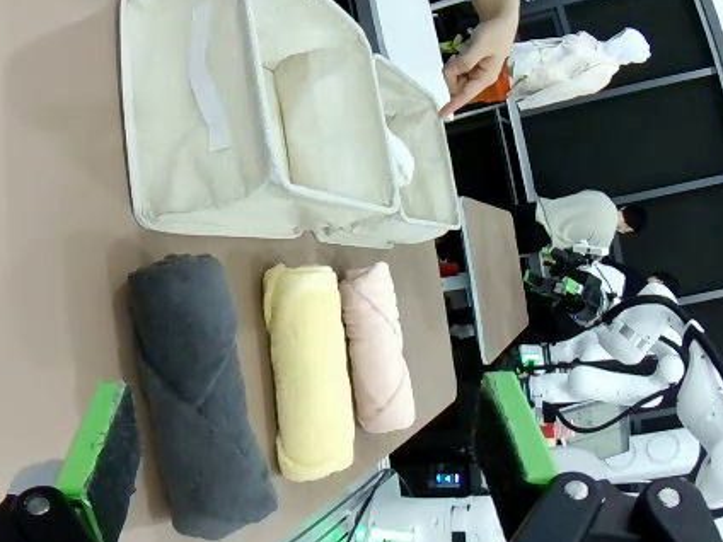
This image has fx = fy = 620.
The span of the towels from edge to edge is 0.077m.
